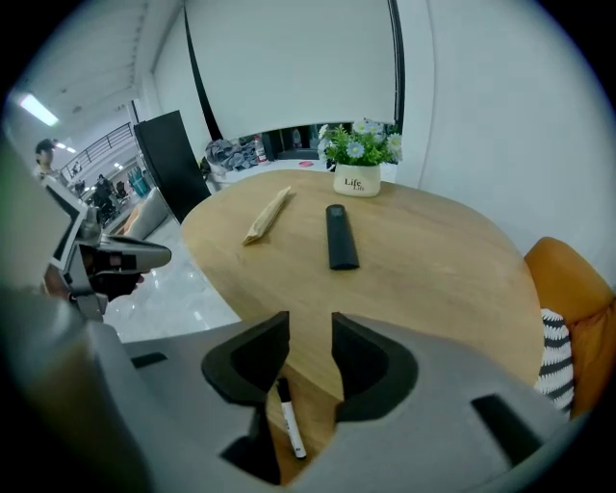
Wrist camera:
### farther from camera: the black bar at pixel column 338, row 236 or point column 366, row 346? Answer in a sentence.
I'd go with the black bar at pixel column 338, row 236.

### farther from camera: point column 218, row 130 or the flower pot at pixel column 358, row 164? Answer in a sentence.
I'd go with point column 218, row 130.

### farther from camera: point column 199, row 218 or point column 370, row 203? Answer in a sentence.
I'd go with point column 199, row 218.

